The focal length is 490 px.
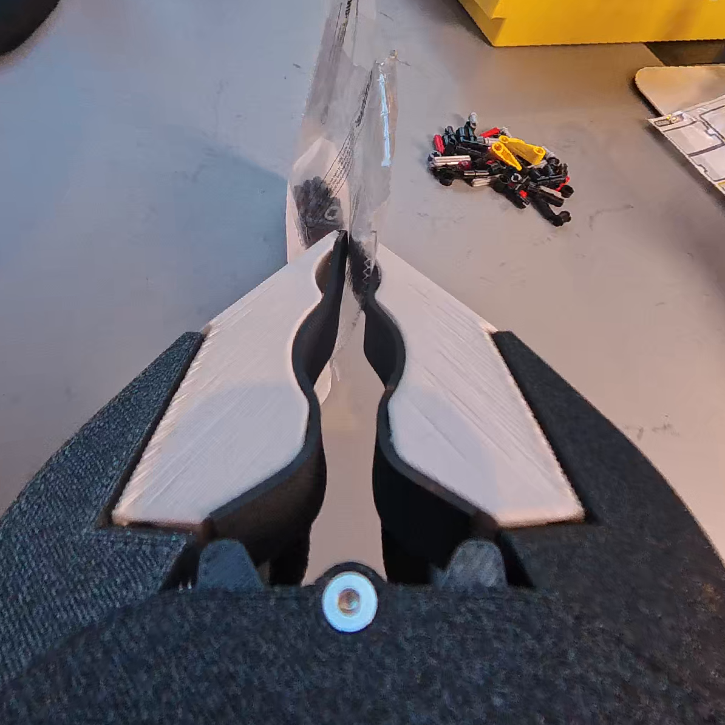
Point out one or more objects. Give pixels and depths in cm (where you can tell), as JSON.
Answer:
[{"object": "grey table", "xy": [88, 207], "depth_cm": 22.2}, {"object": "clear plastic bag", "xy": [340, 113]}]

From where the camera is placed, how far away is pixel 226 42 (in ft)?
0.951

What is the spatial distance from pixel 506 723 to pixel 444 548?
1.08 inches

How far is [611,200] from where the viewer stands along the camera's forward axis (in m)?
0.292

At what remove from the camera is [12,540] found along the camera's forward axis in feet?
0.211

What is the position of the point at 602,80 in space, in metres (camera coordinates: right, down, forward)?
(0.186, -0.222, 0.351)

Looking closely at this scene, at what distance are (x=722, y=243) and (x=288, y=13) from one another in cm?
32.8

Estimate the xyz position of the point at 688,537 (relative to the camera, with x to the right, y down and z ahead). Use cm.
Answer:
(4.1, 2.1, 6.7)

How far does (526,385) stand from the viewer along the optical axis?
0.282ft

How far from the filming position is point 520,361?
0.090 metres

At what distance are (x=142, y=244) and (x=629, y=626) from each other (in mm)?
224

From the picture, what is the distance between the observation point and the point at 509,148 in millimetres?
283

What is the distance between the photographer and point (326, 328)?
106 millimetres

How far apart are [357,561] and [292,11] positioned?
1.161 feet

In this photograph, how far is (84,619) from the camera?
0.191 feet
